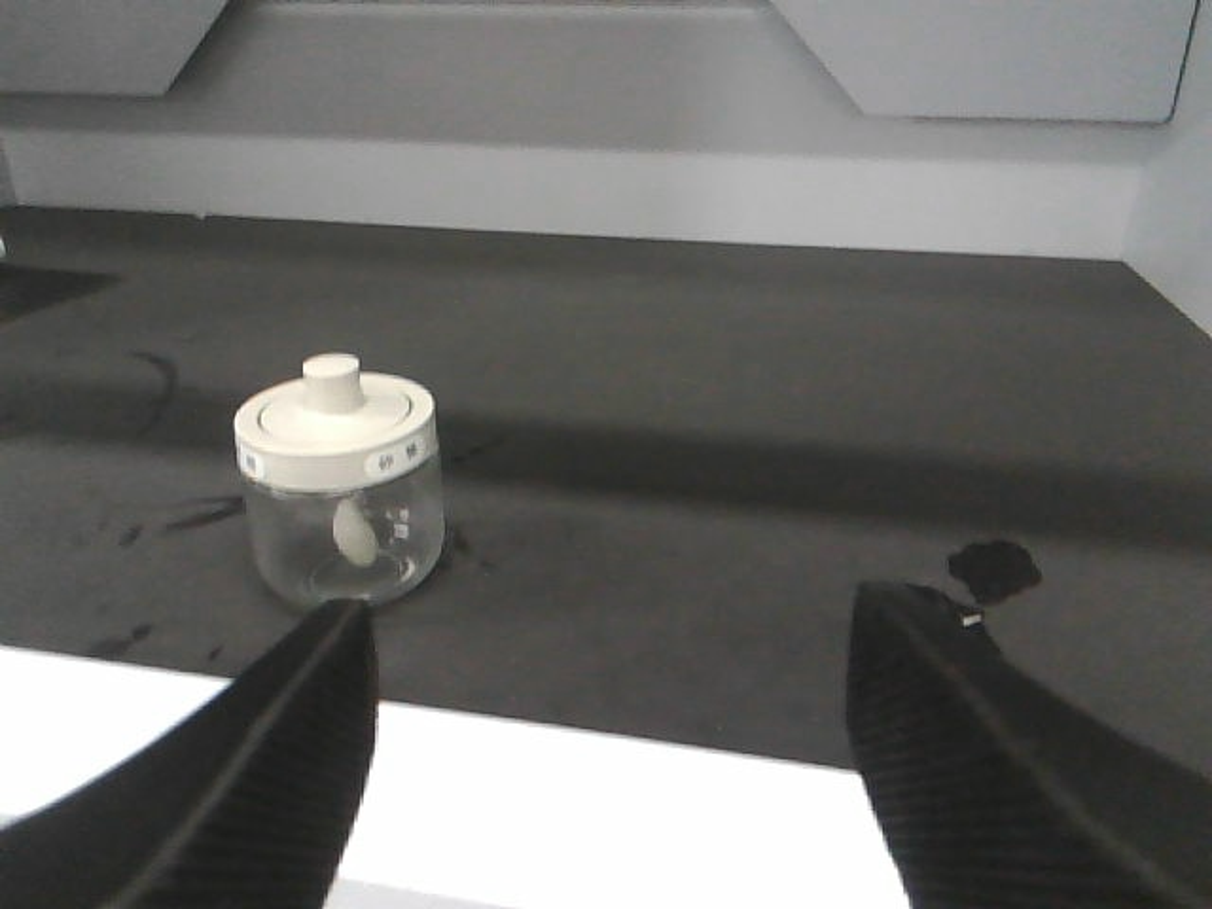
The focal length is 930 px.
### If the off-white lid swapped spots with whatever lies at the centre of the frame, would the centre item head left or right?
Left

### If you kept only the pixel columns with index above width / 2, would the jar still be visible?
No

